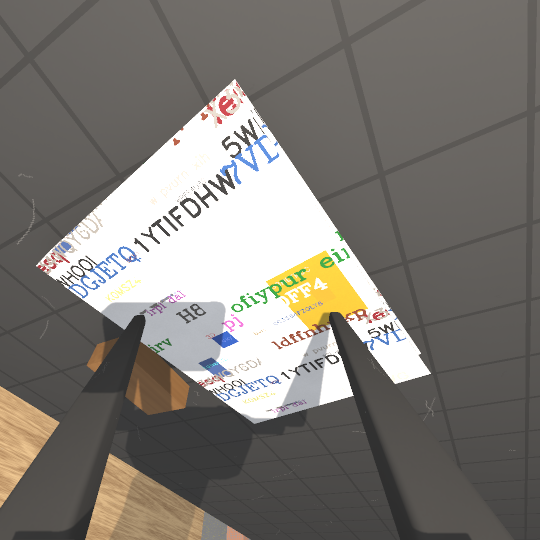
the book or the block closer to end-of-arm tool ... The book
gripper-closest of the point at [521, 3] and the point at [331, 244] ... The point at [331, 244]
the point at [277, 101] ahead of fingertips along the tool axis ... 2.1 centimetres
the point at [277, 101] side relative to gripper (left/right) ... Right
